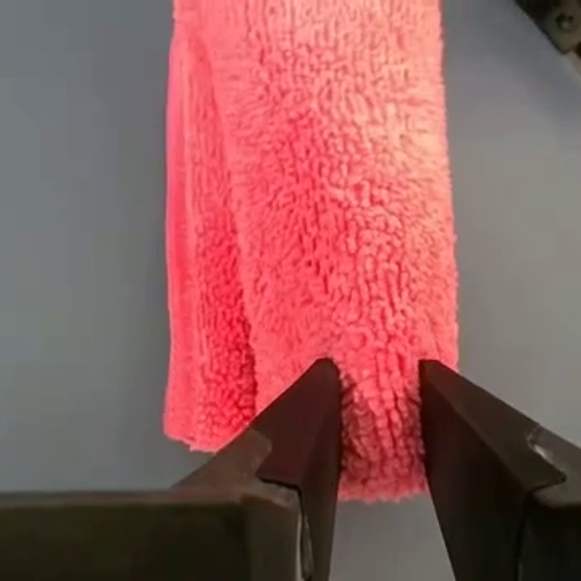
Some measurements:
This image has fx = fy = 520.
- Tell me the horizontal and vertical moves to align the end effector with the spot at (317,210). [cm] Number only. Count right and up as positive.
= -1.2, +3.5
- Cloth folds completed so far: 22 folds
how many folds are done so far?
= 22 folds
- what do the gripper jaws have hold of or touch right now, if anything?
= the end of a pinkish-red fluffy cloth
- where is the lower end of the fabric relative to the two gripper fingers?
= between them
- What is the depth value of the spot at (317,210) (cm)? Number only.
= 10.6
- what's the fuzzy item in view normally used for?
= It looks like a cleaning cloth or towel, normally used for wiping or drying things.
